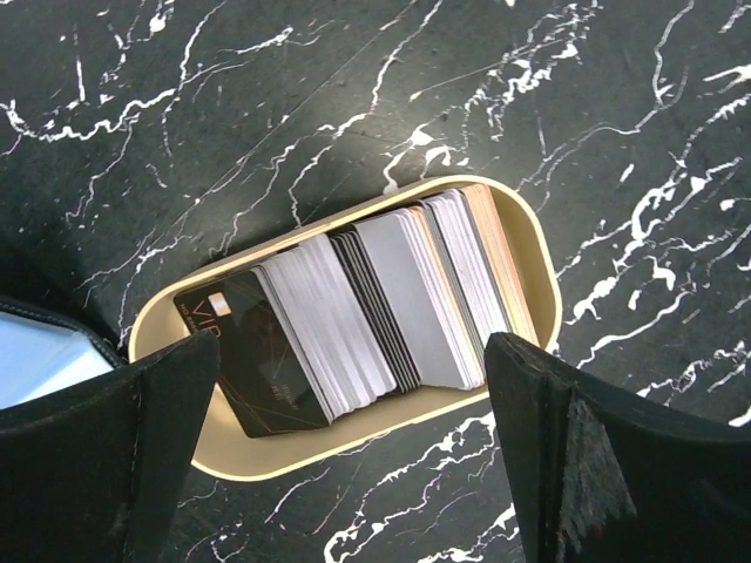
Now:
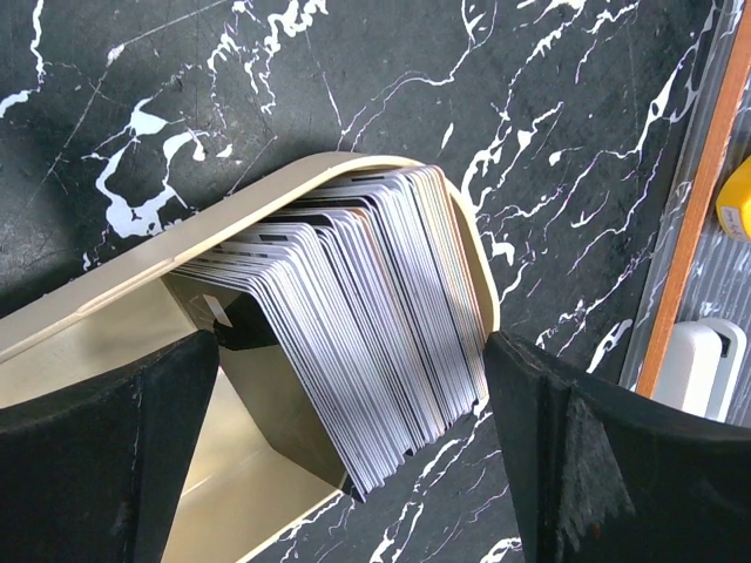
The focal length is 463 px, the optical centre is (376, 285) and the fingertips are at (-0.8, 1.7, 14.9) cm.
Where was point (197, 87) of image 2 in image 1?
[455, 119]
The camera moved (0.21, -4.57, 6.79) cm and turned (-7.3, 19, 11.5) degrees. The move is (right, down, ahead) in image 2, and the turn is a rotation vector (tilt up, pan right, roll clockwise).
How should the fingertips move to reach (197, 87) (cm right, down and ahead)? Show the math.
Same point in image 1: (455, 119)
Lens distortion: small
With the camera's turn undone = (455, 119) rotated by (7.3, -19, -11.5) degrees = (257, 49)
Disparity in x = 257 - 197 = 60 px
Pixels from centre = 257 - 376 = -119 px
Depth = (focal length * move right - pixels from centre * move ahead) / disparity = (463 * 0.21 - (-119) * 6.79) / 60 = (97.23 - (-808.01)) / 60 = 905.24 / 60 = 15.1 cm
Right of the camera = (x - centre x) * depth / focal length = (197 - 376) * 15.1 / 463 = -5.8 cm
Down from the camera = (y - centre y) * depth / focal length = (87 - 285) * 15.1 / 463 = -6.5 cm
From the fingertips = (right, down, depth) - fingertips = (-5.8, -6.5, 15.1) - (-0.8, 1.7, 14.9) = (-5.0, -8.2, 0.2) cm
Would closing now pinch that exact spot? no
